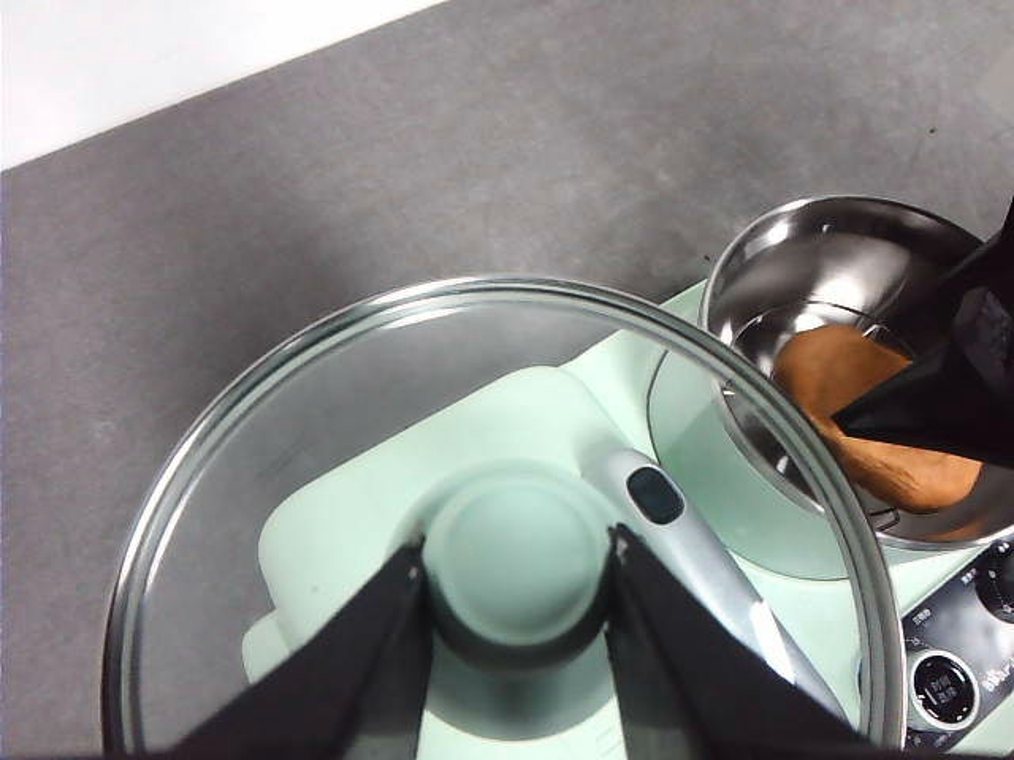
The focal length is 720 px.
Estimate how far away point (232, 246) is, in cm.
45.1
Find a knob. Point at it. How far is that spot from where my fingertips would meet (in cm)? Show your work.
Where the fingertips would meet: pixel (524, 553), depth: about 12.3 cm
Knob: pixel (941, 681), depth: about 30.6 cm
Forward = object depth - fingertip depth = 30.6 - 12.3 = 18.3 cm
Right of the fingertips: about 17.8 cm
Down from the fingertips: about 9.8 cm
Straight-line distance = sqrt(forward^2 + right^2 + down^2) = sqrt(18.3^2 + 17.8^2 + 9.8^2) = 27.3 cm
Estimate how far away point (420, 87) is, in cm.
51.3
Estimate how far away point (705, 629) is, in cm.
8.6
